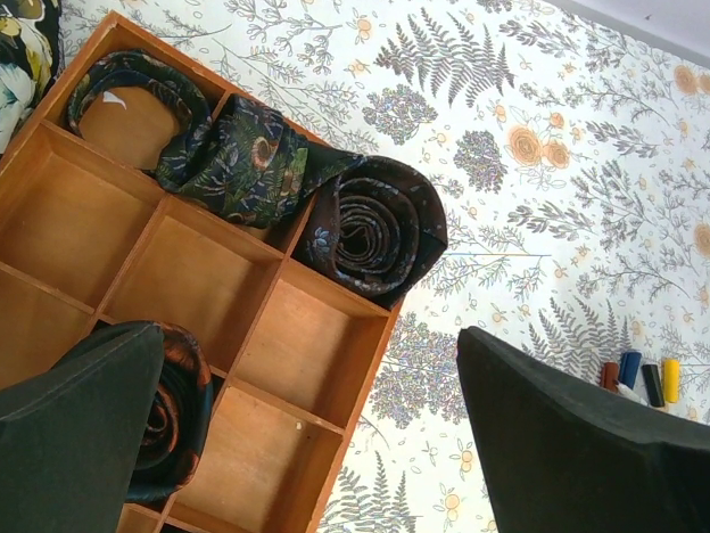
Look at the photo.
Query: Which sits further from the lens, the caps at (653, 385) or point (443, 368)?
Result: That's the caps at (653, 385).
Query: Measure how far the wooden tray at (207, 277) and point (676, 244) are from each other.
Result: The distance is about 505 millimeters.
Query: please estimate depth for point (391, 419)
Result: I'd estimate 377 millimeters.
Query: Depth check: which is nearer the camera, point (18, 96) or the wooden tray at (207, 277)?
Result: point (18, 96)
Query: At what distance from the camera does point (676, 244) appear?
Result: Close to 558 millimeters.
Query: Along the viewing direction, how far away is point (189, 354)?
Result: 260 millimeters.
Query: Find the distance between point (7, 279) and the camera.
Result: Roughly 283 millimeters.
